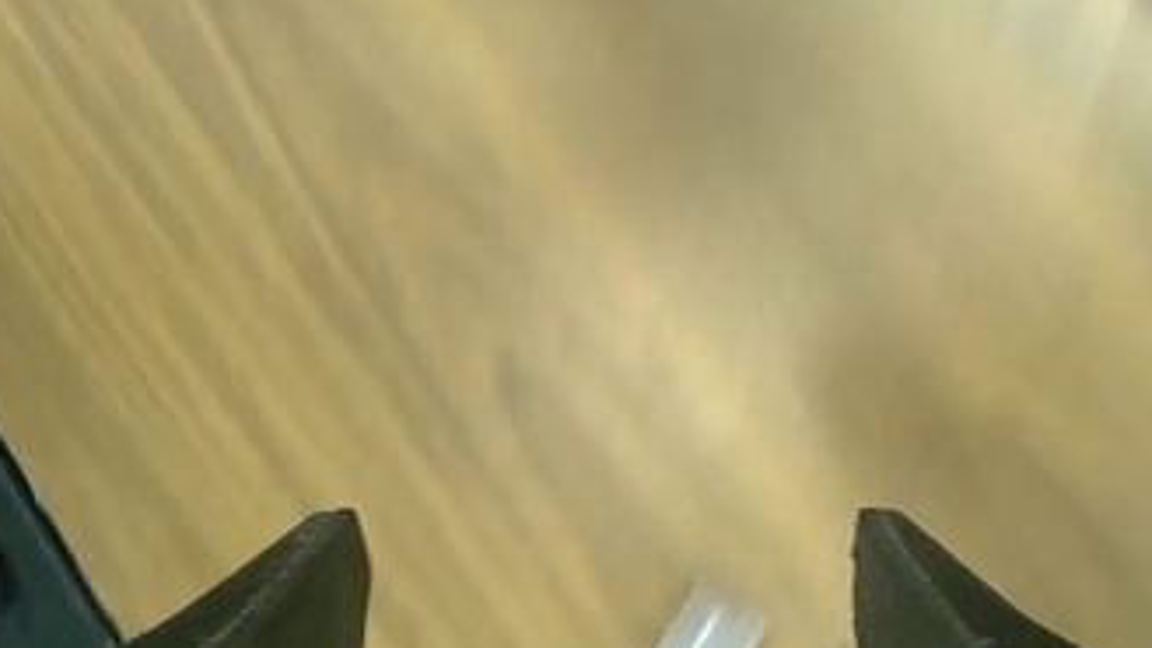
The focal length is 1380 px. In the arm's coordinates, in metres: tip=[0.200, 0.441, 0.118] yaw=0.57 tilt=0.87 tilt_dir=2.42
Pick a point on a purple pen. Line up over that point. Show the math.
Purple pen: at (709, 639)
Where the gripper would land: (808, 447)
Offset right in the image ≈ -0.019 m
Offset up in the image ≈ -0.035 m
Image right, in the arm's axes = (cos(yaw), sin(yaw)) = (cos(0.57), sin(0.57)) = (0.842, 0.540)
Image up, in the arm's axes = (-sin(yaw), cos(yaw)) = (-0.540, 0.842)
Move = offset right × image right + offset up × image up = -0.019 × (0.842, 0.540) + (-0.035) × (-0.540, 0.842) = (0.003, -0.040) m
Goal = tip + move = (0.200, 0.441) + (0.003, -0.040) = (0.203, 0.401) m
Length of the move = √(0.003² + (-0.040)²) = 0.040 m
Lined up already (within 0.02 m)? 0.040 ≥ 0.02, so no
